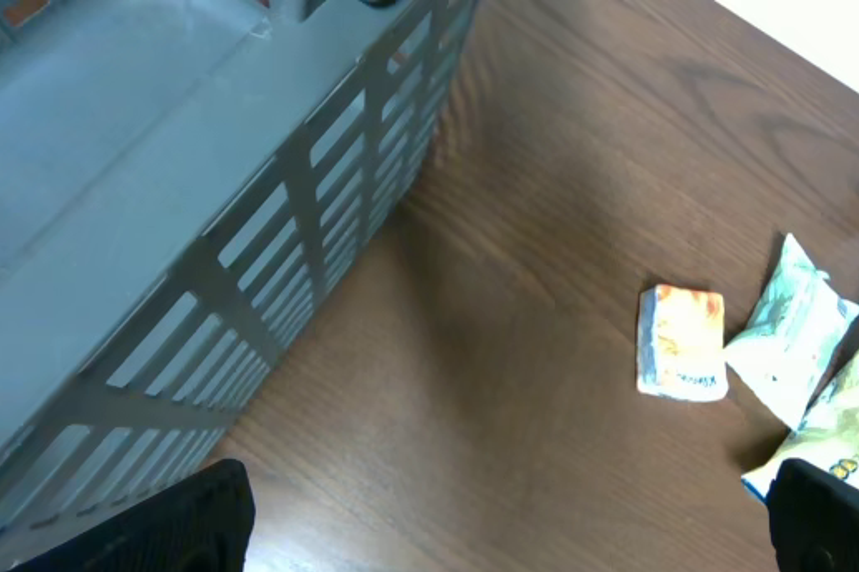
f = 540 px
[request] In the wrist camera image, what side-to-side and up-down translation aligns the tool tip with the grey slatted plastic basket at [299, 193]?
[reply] 56 millimeters to the left, 33 millimeters up
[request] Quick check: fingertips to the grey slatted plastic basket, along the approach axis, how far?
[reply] 75 millimeters
